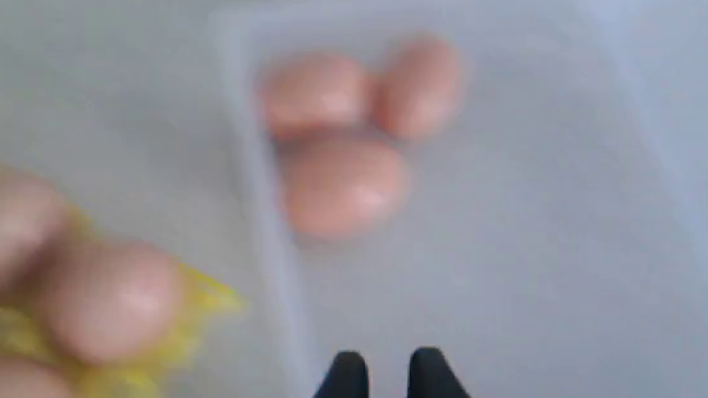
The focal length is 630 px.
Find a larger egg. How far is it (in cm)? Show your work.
Position in the image: (112, 297)
Opposite edges: (37, 305), (182, 300)
Apparent size = √((182 − 37)² + (305 − 300)²) = 145 px
Physical size ≈ 4.5 cm
Distance from the camera = focal length × physical size ÷ apparent size = 630 × 4.5 ÷ 145 = 19.6 cm
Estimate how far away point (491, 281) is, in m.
0.307
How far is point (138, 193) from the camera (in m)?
0.286
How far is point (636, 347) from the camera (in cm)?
31.3
